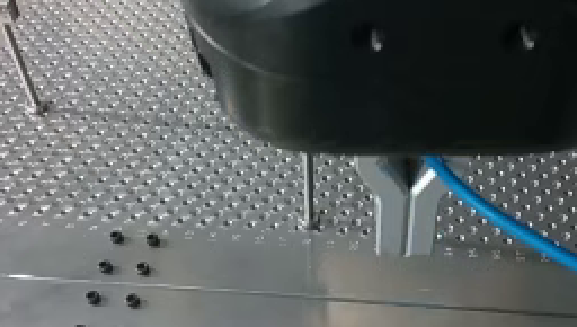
The depth at the spot at pixel <91, 118> is 0.699 metres.
The image puts the spot at pixel <107, 102> at a depth of 0.715 metres.
The spot at pixel <305, 215> lies at a distance from the spot at pixel <107, 102> of about 0.256 metres.
The spot at pixel <70, 55> is at a depth of 0.772 metres.
The distance from the spot at pixel <7, 319> to the spot at pixel <30, 147> is 0.190 metres.
From the lens, the spot at pixel <30, 147> is about 0.671 metres away.
The image puts the spot at pixel <7, 319> at a depth of 0.538 metres.
The spot at pixel <91, 118> lies at a distance from the spot at pixel <70, 55> of about 0.110 metres.
